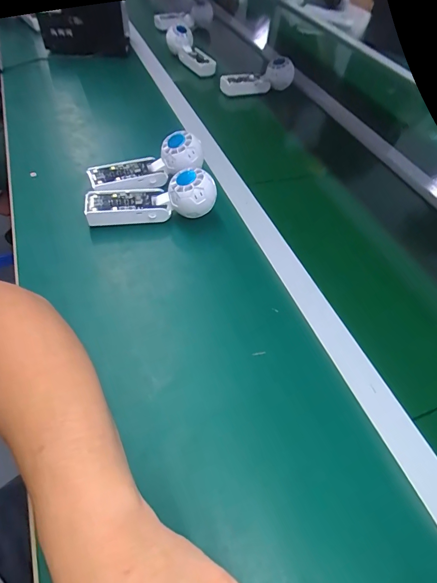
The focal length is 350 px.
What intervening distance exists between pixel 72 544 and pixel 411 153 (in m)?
1.610

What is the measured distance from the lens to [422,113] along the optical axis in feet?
4.166

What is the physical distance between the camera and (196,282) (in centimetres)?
42.0

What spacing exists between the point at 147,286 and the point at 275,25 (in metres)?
1.650

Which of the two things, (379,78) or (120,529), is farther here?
(379,78)

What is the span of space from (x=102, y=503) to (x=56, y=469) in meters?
0.035

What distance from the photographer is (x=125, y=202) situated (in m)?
0.460

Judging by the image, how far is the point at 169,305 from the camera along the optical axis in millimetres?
386

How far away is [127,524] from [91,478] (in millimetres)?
33

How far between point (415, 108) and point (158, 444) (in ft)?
4.812

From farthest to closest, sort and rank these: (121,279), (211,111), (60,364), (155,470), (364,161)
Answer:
(364,161) → (211,111) → (121,279) → (155,470) → (60,364)

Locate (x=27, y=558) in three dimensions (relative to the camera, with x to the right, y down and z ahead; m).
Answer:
(-0.219, 0.306, 0.396)

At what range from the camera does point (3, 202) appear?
1.073 metres

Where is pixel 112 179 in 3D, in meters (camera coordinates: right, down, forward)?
(-0.145, -0.154, 0.475)

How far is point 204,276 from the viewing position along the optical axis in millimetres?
427

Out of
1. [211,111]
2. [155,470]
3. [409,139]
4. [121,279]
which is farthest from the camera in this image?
[409,139]

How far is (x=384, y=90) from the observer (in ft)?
4.058

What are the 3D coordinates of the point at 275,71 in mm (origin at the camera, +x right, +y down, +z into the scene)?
(129, -494, 777)

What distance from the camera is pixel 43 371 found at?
0.248m

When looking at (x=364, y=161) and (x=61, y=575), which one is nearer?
(x=61, y=575)

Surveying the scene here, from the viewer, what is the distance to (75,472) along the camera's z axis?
204 mm

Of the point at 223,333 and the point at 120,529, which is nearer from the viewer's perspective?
the point at 120,529

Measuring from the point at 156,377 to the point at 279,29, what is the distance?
1.739 m
